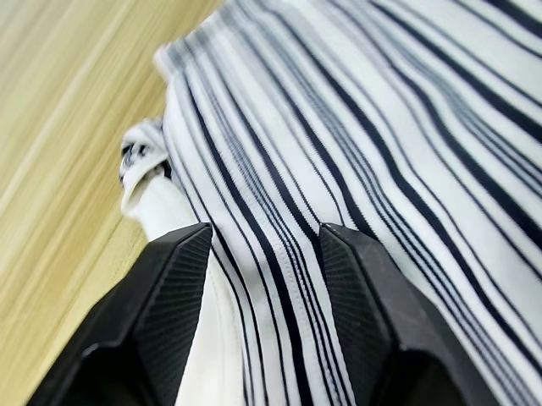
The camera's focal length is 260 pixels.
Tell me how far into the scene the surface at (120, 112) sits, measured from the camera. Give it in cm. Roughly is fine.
~17 centimeters
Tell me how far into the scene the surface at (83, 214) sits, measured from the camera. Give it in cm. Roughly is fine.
~16 centimeters
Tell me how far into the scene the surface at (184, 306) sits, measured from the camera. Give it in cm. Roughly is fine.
~7 centimeters
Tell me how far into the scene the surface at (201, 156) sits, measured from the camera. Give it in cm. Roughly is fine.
~13 centimeters
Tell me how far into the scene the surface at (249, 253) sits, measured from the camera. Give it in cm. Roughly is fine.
~11 centimeters
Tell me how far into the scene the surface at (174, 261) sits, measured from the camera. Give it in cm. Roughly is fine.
~7 centimeters
